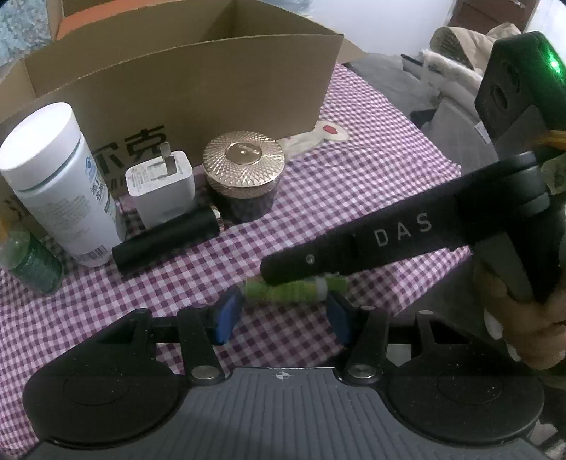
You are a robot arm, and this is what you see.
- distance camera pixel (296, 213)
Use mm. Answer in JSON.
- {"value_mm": 209}
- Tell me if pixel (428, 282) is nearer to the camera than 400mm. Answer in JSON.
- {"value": true}
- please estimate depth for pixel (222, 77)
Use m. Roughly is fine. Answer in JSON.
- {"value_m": 0.16}
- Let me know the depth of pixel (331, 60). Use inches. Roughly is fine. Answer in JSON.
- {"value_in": 8}
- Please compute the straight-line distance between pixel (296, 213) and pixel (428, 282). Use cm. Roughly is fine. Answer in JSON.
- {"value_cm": 12}
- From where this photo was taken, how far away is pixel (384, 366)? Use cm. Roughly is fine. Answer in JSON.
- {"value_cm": 6}
